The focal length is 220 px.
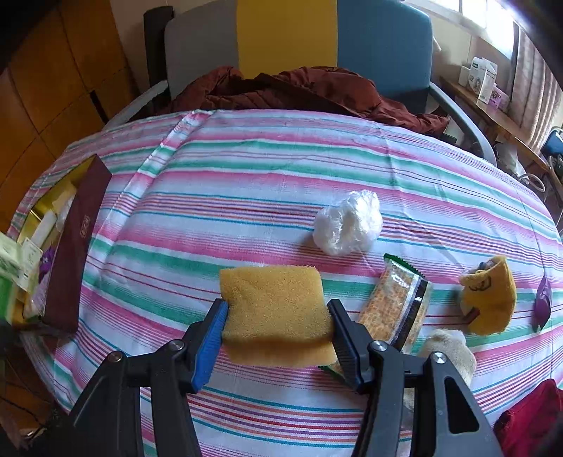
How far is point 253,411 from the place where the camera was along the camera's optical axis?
0.393 feet

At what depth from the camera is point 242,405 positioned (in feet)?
0.40

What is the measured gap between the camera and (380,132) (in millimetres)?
274

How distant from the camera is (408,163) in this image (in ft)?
0.78

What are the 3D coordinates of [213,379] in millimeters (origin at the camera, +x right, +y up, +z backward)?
(-47, -99, -133)

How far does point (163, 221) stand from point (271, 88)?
372 millimetres

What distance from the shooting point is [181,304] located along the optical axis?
0.16 metres

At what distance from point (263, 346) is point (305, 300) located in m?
0.03

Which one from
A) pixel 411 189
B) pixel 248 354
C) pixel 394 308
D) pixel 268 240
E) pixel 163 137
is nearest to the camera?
pixel 248 354

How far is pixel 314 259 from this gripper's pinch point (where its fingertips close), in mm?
64

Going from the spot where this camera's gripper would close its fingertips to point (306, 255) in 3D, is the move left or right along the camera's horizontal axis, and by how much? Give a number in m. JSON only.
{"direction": "right", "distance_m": 0.024}

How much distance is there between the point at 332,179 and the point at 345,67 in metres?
0.68

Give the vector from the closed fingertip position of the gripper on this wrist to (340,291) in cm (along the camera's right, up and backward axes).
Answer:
(4.9, 0.0, -3.5)

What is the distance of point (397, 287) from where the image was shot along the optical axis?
0.14 meters

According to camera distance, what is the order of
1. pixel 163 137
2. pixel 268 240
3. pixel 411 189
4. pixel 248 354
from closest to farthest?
1. pixel 248 354
2. pixel 268 240
3. pixel 411 189
4. pixel 163 137

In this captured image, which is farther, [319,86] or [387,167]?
[319,86]

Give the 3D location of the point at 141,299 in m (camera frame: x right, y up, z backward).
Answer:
(-0.124, -0.050, -0.166)

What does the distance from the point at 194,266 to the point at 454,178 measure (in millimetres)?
354

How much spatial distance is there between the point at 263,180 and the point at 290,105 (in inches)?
10.13

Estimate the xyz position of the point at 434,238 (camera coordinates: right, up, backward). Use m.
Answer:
(0.164, 0.008, -0.181)

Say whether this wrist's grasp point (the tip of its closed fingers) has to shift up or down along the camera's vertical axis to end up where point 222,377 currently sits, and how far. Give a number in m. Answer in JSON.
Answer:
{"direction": "down", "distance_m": 0.061}

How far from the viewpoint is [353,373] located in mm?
67

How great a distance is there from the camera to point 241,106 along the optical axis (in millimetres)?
382

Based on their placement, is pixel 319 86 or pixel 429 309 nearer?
pixel 429 309

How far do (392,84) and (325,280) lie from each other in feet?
2.70

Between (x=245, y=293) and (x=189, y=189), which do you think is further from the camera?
(x=189, y=189)

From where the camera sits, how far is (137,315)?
15.8cm
